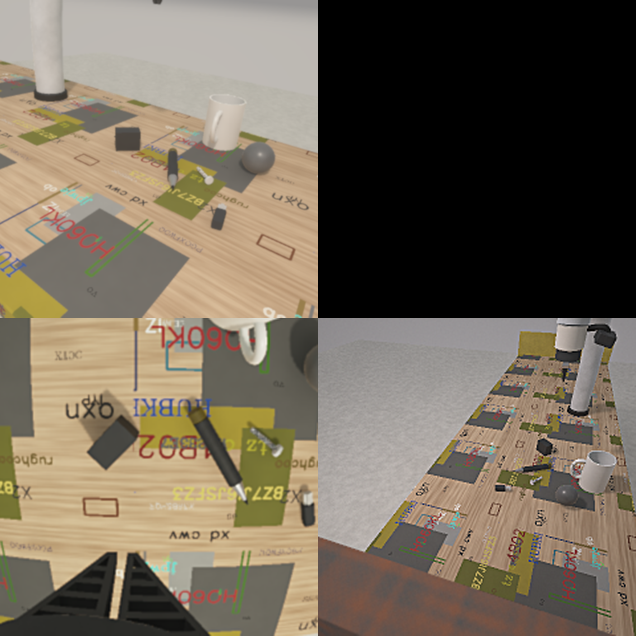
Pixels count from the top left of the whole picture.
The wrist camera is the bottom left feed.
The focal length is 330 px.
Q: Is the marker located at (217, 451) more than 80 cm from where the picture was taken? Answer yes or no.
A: no
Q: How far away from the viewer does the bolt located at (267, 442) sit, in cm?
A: ~35.4 cm
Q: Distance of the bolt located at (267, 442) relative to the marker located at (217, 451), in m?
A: ~0.060 m
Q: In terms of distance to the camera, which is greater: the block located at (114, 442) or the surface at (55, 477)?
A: the surface at (55, 477)
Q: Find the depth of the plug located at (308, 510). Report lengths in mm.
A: ~377 mm
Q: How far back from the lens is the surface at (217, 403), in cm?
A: ~34.9 cm
